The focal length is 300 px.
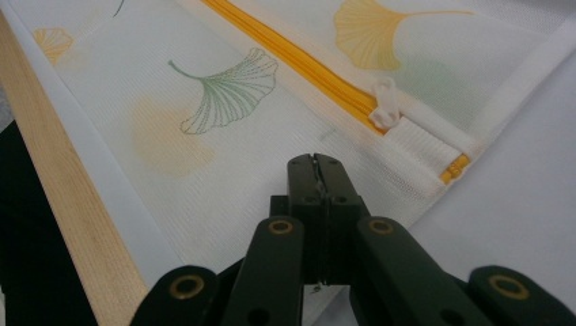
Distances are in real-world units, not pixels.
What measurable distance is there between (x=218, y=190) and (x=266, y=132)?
33 mm

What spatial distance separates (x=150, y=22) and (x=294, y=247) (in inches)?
6.71

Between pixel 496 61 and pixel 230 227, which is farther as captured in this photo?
pixel 496 61

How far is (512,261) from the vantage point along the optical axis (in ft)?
0.307

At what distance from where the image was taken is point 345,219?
0.244ft

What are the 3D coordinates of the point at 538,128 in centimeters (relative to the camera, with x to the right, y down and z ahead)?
(9.4, -1.3, 11.0)

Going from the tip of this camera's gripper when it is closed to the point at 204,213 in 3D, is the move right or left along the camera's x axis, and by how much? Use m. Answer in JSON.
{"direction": "left", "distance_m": 0.043}

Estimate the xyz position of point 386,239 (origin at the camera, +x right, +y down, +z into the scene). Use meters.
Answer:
(0.022, 0.017, 0.065)

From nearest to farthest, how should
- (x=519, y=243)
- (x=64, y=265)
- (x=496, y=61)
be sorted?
(x=519, y=243) < (x=496, y=61) < (x=64, y=265)

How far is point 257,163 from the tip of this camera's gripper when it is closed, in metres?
0.026

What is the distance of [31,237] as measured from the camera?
15.9 cm

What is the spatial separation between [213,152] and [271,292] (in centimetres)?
8.9

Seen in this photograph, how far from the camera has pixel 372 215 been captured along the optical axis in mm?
93

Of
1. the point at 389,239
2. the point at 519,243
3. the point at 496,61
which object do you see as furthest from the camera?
the point at 496,61

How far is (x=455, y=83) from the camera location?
4.75 inches

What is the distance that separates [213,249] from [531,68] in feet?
0.465

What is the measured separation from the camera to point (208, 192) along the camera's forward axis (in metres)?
0.123

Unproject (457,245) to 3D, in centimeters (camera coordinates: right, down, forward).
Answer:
(5.7, 2.7, 9.8)

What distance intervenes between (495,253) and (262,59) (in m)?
0.124

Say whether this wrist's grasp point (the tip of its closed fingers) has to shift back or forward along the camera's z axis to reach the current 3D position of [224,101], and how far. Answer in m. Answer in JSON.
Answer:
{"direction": "forward", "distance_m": 0.027}

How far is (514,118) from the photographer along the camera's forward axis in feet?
0.368

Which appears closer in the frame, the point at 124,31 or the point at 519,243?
the point at 519,243

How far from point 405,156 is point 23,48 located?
0.249 metres

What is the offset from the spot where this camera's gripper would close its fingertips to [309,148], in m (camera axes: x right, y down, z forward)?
(0.000, -0.014, 0.006)

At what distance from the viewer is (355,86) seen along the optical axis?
128 millimetres

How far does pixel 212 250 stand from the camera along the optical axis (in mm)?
100
